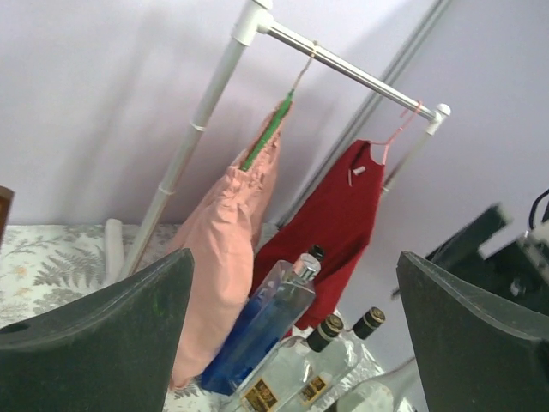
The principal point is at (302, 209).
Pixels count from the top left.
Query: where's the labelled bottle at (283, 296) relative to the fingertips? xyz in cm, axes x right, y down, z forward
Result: -2.5, 10.7, 38.7
